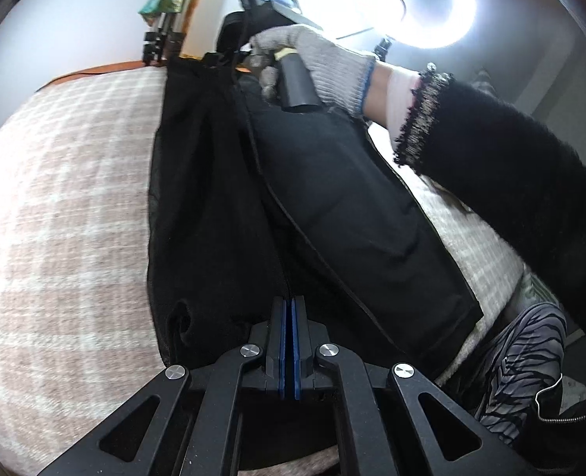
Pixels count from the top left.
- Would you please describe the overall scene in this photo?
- Black fabric items are laid out on a surface covered with a pale checked cloth, and a gloved hand reaches in from the upper right holding a dark device. A bright ring-shaped light glows near the top right, and some striped fabric is at the lower right. Black gripper parts with metal screws show along the bottom edge.
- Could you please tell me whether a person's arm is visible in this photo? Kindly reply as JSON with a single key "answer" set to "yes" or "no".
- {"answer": "yes"}
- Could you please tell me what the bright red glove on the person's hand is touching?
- The glove is actually grey rather than bright red, and it is gripping a dark handheld device.
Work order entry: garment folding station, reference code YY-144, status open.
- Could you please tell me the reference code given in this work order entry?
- The reference code is YY-144.
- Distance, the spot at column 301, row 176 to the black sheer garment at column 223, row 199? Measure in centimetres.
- roughly 8.3 centimetres
